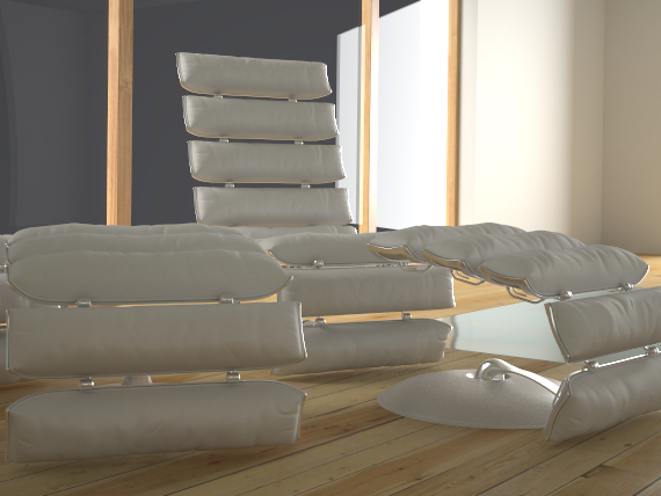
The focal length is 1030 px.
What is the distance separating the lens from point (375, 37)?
5.84 metres

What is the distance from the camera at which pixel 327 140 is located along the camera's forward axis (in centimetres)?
556

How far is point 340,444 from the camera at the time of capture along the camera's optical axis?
7.04 ft

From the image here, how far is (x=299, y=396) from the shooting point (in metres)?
2.04

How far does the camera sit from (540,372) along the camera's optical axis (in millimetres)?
2979

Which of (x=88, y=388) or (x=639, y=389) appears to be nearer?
(x=88, y=388)

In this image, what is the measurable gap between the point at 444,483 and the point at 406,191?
4.42 m

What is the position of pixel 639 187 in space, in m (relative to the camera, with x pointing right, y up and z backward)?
(2.44, 0.48, -8.10)

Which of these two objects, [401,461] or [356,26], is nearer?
[401,461]

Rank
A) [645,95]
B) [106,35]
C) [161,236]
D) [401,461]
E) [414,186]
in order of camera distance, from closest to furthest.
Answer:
[401,461] → [161,236] → [106,35] → [414,186] → [645,95]

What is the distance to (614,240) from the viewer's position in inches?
325

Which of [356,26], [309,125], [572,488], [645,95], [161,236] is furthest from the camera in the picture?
[645,95]

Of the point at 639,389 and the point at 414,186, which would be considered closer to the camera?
the point at 639,389

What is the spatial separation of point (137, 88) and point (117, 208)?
53cm

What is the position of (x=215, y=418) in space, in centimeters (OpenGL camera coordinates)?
(-22, -32, -198)

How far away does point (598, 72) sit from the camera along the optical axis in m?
8.14

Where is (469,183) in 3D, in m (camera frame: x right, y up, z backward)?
(0.89, 0.42, -6.62)

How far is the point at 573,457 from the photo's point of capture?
2.07 metres

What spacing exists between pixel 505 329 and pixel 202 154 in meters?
1.32

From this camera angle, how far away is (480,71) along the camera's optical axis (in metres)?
6.59

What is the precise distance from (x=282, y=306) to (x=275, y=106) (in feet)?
5.09

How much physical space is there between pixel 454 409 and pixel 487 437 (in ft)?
0.51

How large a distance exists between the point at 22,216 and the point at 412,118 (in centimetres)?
288
